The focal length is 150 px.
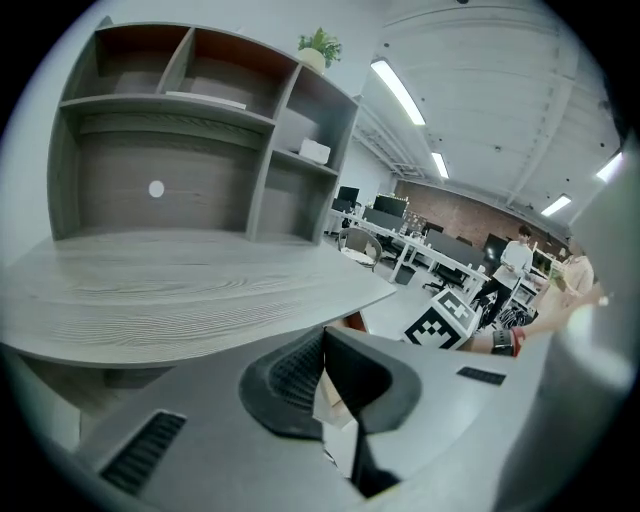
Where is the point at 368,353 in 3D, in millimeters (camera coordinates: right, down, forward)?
(26, 52, 69)

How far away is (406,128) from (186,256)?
11.745 feet

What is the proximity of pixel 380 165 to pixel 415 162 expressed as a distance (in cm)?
101.6

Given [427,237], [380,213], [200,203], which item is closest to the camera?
[200,203]

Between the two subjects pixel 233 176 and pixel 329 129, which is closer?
pixel 233 176

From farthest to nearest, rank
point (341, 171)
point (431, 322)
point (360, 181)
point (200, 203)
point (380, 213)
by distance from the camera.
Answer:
point (360, 181) > point (380, 213) > point (341, 171) > point (200, 203) > point (431, 322)

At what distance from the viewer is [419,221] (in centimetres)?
205.7

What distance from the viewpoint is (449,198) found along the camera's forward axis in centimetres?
334.1

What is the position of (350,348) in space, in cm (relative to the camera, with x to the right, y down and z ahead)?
(1.9, 5.5, 7.9)

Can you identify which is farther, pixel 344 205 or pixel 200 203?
pixel 344 205

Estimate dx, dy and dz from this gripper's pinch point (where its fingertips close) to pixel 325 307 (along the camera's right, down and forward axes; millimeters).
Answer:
(4, 40, 147)

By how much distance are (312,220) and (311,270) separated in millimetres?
286

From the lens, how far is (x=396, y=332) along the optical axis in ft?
4.237

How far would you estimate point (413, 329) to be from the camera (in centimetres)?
16.4

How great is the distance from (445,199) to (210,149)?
16.996 ft

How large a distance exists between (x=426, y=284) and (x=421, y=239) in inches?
42.13

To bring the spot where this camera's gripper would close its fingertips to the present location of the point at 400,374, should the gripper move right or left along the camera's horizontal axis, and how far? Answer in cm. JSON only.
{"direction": "right", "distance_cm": 2.7}

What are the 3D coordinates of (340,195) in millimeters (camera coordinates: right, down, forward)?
(484, -1311, 3175)

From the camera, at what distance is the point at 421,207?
3.966 metres

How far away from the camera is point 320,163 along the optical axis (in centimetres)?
41.9

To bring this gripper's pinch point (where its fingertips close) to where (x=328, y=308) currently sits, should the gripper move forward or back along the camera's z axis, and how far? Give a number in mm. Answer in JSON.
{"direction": "forward", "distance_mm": 148}

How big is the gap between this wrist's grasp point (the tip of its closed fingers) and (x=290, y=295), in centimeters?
16.2

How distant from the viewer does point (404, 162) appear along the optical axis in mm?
3388

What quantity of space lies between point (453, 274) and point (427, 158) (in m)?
2.755

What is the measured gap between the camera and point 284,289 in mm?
271

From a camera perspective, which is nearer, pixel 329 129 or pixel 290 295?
pixel 290 295

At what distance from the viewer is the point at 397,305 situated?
1.735 metres
